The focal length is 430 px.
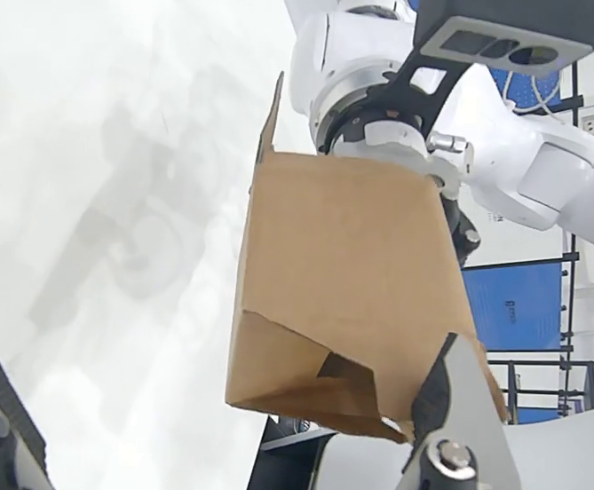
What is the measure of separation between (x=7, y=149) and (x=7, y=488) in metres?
0.227

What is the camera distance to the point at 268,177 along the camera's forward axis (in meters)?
0.185

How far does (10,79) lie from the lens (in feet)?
0.777

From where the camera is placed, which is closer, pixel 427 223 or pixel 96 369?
pixel 427 223

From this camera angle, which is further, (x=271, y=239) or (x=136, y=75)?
(x=136, y=75)

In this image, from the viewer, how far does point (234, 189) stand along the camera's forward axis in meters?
0.451

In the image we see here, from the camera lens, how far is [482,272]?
4.002 metres

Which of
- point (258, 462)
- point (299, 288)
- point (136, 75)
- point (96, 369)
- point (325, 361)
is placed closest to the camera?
point (299, 288)

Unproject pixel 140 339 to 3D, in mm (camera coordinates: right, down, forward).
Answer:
(-117, 70, 302)

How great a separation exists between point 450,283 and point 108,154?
0.808 feet

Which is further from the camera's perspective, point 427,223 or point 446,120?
point 446,120

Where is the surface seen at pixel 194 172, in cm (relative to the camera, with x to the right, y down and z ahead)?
(-9.3, -6.6, 39.0)

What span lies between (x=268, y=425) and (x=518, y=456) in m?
0.543

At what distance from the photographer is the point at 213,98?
17.09 inches

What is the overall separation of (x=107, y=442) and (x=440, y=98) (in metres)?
0.304

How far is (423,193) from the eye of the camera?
19.2 cm

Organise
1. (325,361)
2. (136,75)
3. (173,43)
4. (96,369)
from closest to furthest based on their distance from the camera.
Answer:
(325,361) → (96,369) → (136,75) → (173,43)

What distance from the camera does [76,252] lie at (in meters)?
0.261

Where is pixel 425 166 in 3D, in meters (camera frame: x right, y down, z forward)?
(0.067, -0.040, 0.245)

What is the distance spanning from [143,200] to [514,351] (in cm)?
458.4

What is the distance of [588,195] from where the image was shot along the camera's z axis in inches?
18.26

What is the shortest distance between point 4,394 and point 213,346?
0.314m

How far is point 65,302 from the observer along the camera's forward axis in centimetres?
24.6
